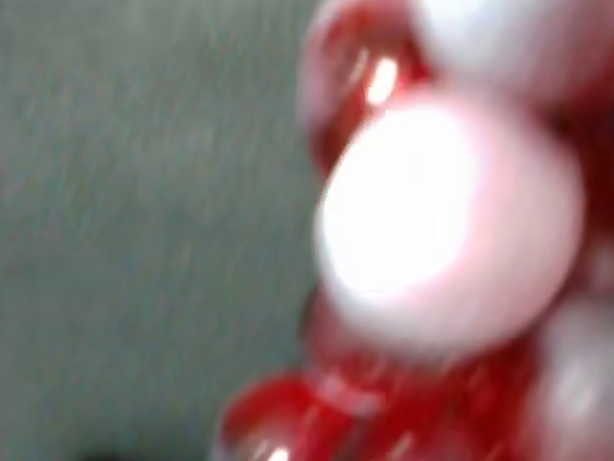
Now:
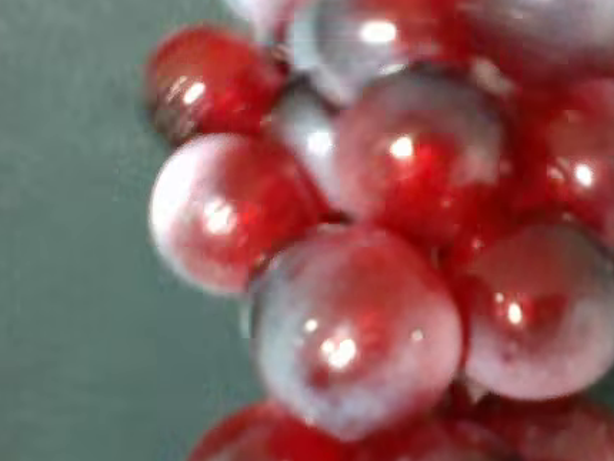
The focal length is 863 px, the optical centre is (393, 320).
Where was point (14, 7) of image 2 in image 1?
out of view
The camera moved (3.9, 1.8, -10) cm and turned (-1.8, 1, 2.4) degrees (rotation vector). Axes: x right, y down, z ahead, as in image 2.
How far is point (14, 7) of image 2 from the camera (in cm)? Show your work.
Same point in image 1: out of view, so can't triangulate
Depth by eye: about 19.7 cm
